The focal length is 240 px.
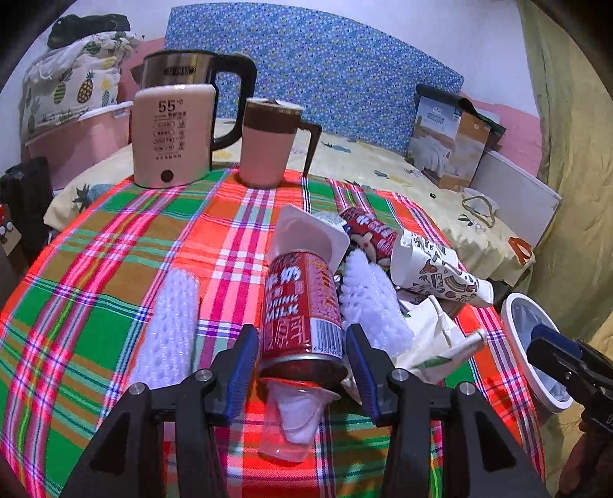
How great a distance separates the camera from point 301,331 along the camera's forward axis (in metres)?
0.11

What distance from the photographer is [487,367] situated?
0.566ft

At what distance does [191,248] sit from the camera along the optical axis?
209 millimetres

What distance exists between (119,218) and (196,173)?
15.0cm

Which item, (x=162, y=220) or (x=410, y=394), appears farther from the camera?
(x=162, y=220)

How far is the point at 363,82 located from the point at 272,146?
1247mm

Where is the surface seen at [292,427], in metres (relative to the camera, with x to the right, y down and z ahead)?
(-0.006, 0.081, 0.102)

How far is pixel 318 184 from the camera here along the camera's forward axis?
1.294ft

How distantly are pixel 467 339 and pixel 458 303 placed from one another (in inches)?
2.45

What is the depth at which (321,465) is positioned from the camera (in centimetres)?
10.0

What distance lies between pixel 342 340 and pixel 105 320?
0.17 metres

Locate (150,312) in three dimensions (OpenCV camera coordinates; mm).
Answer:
(-115, 32, 148)

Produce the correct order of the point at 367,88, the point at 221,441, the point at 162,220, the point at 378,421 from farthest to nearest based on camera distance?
the point at 367,88 → the point at 162,220 → the point at 221,441 → the point at 378,421

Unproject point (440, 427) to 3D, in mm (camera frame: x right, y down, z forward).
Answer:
(101, 117, 123)

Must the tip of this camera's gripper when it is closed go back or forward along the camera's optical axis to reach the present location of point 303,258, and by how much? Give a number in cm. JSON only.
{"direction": "forward", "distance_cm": 2.8}

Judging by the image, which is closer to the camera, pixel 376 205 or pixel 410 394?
pixel 410 394

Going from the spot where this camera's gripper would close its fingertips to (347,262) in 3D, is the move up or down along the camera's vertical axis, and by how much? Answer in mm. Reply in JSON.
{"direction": "up", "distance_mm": 40}

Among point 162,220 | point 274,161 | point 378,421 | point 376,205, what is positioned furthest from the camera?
point 376,205

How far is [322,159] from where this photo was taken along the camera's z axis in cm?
84.1

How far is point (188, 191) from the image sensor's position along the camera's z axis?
29.1 centimetres

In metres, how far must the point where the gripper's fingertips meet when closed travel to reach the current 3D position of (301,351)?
0.03

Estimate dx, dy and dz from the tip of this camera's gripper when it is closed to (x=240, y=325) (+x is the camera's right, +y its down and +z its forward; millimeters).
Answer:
(-45, 5, 31)

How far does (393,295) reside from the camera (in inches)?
6.11

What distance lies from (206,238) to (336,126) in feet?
4.39

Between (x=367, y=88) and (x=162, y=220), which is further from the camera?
(x=367, y=88)

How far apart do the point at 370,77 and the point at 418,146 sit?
0.53 m

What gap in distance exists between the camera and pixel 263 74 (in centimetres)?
96.3
